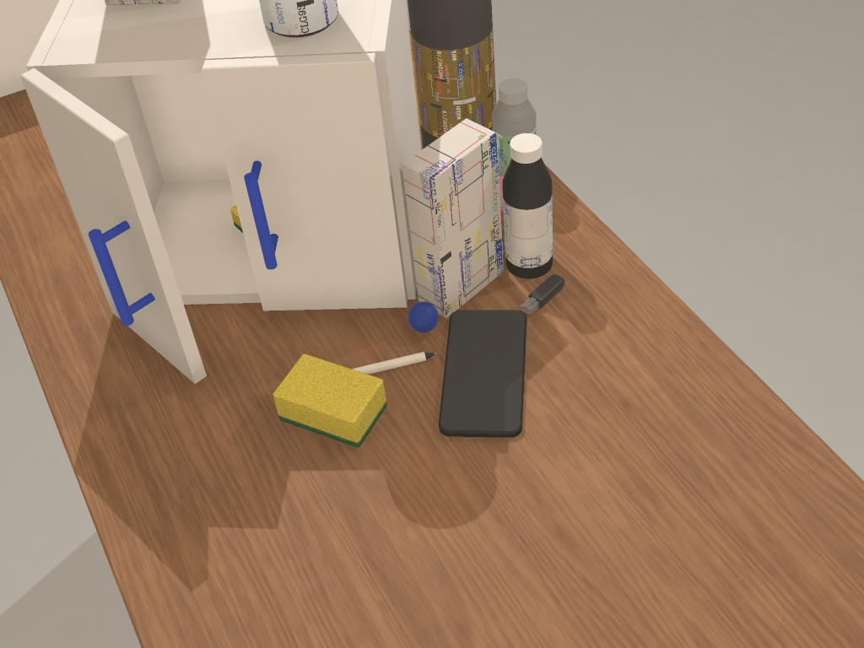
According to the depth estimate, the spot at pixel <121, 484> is 106 cm from the camera.
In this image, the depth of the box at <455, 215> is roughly 110 cm.
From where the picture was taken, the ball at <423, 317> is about 114 cm away.
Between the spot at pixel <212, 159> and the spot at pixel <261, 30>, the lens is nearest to the spot at pixel <261, 30>.
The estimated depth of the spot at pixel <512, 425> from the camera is 106 cm.
